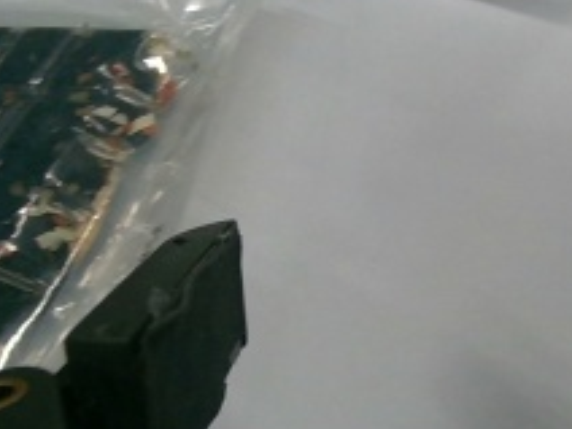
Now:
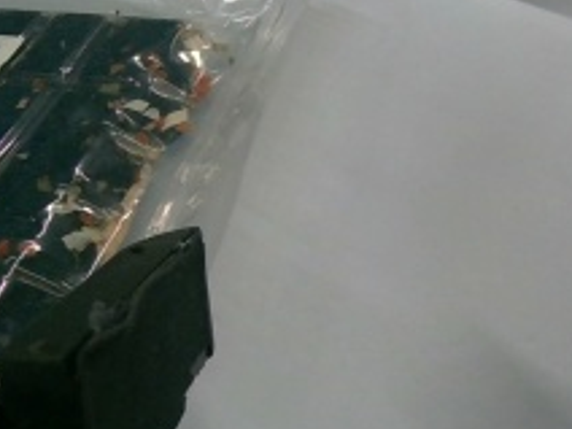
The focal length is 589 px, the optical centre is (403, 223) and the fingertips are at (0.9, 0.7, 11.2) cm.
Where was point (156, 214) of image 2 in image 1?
[125, 212]
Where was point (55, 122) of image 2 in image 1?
[26, 131]
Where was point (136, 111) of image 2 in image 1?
[103, 117]
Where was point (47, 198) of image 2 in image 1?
[20, 202]
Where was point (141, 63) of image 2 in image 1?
[108, 72]
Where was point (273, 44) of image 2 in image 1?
[229, 47]
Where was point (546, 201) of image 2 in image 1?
[499, 187]
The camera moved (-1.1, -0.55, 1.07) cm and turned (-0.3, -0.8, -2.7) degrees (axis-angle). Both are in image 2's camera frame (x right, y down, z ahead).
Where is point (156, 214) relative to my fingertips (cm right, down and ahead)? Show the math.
Match in image 1: (125, 212)
Lens distortion: small
With the camera's turn undone = (125, 212) rotated by (0.3, 0.8, 2.7) degrees = (136, 196)
Parallax in x = 136 - 156 = -20 px
Pixels from centre = 136 - 403 = -267 px
Depth = (focal length × move right - pixels from centre × move ahead) / parallax = (589 × (-1.1) - (-267) × 1.07) / (-20) = (-647.9 - (-285.69)) / (-20) = -362.21 / (-20) = 18.1 cm
Right of the camera = (x - centre x) × depth / focal length = (156 - 403) × 18.1 / 589 = -7.6 cm
Down from the camera = (y - centre y) × depth / focal length = (214 - 223) × 18.1 / 589 = -0.3 cm
Offset = (right, down, depth) - fingertips = (-7.6, -0.3, 18.1) - (0.9, 0.7, 11.2) = (-8.5, -1.0, 6.9) cm
Would closing now pinch that exact spot? no
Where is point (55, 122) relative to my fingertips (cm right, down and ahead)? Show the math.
Match in image 1: (26, 131)
Lens distortion: small, but the shift is too small to rely on once the turn is undone
Depth by eye ≈ 17.8 cm
Right of the camera = (x - centre x) × depth / focal length = (55 - 403) × 17.8 / 589 = -10.5 cm
Down from the camera = (y - centre y) × depth / focal length = (122 - 223) × 17.8 / 589 = -3.1 cm
Offset = (right, down, depth) - fingertips = (-10.5, -3.1, 17.8) - (0.9, 0.7, 11.2) = (-11.4, -3.8, 6.6) cm
Would closing now pinch that exact spot? no
